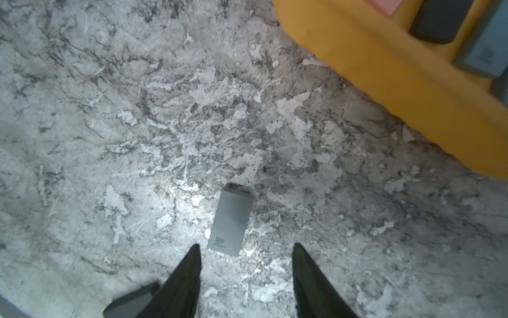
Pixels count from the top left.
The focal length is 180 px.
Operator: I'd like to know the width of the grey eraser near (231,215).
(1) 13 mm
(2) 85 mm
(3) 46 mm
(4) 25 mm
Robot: 4
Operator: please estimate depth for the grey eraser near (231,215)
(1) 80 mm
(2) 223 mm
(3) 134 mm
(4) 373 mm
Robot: 3
